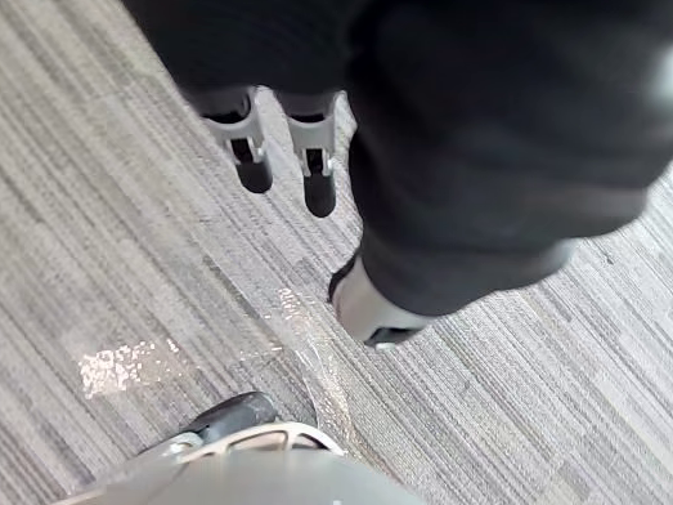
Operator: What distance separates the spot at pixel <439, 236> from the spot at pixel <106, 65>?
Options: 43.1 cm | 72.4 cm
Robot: 72.4 cm
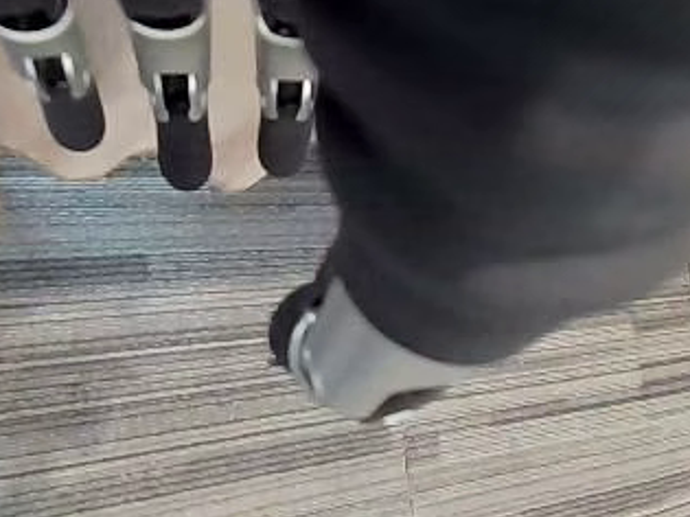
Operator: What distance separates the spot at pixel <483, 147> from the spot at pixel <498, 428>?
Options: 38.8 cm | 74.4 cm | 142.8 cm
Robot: 74.4 cm
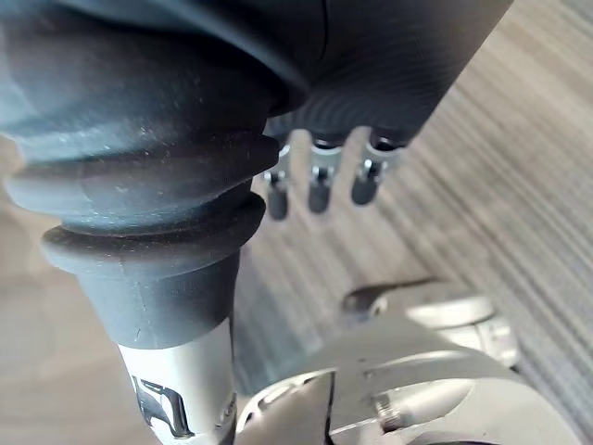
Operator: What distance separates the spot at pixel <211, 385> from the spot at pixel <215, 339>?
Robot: 1.6 cm
